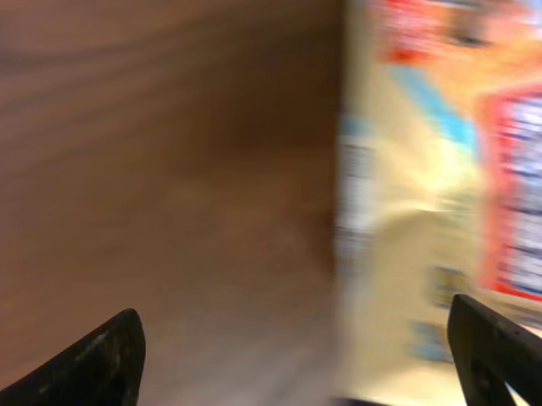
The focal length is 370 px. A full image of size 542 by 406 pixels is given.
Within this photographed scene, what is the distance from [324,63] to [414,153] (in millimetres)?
80

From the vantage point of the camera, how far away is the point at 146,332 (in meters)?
0.196

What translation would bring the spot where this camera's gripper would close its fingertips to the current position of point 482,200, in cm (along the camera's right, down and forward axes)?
(8.1, -3.6, 4.7)

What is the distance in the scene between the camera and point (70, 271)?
20.0 cm

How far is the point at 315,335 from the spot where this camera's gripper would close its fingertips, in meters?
0.103

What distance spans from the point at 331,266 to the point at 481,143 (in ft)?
0.301

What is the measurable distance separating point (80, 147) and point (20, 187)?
39 mm

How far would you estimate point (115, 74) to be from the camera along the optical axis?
20.3cm

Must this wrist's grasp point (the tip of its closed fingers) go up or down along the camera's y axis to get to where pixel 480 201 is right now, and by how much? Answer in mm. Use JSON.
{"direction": "up", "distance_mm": 35}

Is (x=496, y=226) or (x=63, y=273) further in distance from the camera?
(x=63, y=273)

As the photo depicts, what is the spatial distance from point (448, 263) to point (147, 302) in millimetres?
149

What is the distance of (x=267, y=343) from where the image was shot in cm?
19.1

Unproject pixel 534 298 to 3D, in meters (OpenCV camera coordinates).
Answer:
(0.099, 0.036, 0.132)

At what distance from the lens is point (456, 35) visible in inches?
5.50

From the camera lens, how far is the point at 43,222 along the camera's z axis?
0.202 metres

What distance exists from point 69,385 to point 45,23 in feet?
0.697

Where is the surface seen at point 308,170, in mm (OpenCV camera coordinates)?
(20, -17, 194)

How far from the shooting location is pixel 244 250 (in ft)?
0.638

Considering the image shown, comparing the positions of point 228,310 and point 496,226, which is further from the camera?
point 228,310

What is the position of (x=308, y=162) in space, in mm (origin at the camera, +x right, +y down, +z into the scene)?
(20, -21, 195)

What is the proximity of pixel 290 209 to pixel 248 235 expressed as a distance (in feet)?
0.085

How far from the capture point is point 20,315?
7.89 inches

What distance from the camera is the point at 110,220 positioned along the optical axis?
0.656ft

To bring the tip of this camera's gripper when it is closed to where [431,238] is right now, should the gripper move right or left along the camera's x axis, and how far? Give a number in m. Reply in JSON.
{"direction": "right", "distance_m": 0.062}

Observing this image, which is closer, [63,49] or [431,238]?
[431,238]
